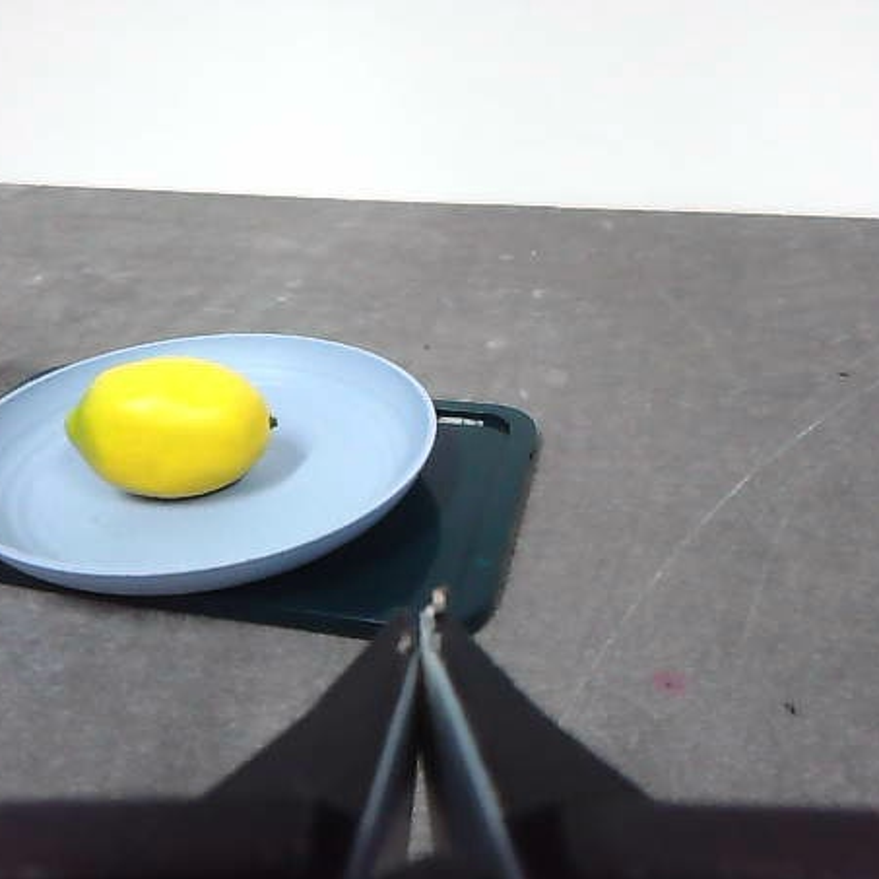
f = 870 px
- Before I pick it up, is the lemon wider than 4 cm? Format: JSON
- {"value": true}
- What depth does the camera see the plate at (cm)? Format: JSON
- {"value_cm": 36.4}
- Figure out the length of the lemon. Report lengths in cm. Format: JSON
- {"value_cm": 7.9}
- Please tell me the depth of the lemon as seen from the camera. Report lengths in cm. Format: JSON
- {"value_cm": 33.4}
